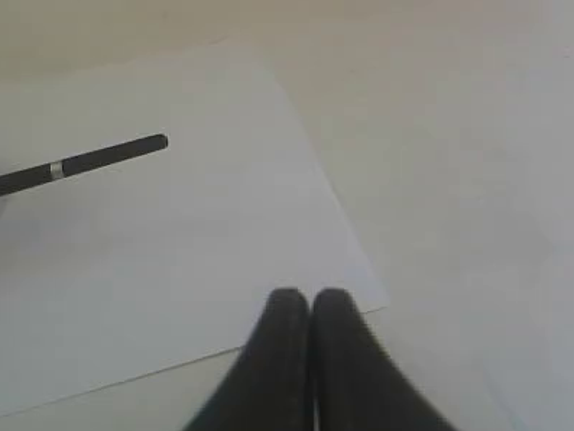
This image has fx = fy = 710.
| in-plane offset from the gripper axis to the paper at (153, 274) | left: 7.1cm, down: 10.8cm |
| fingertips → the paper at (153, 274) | 25.1cm |
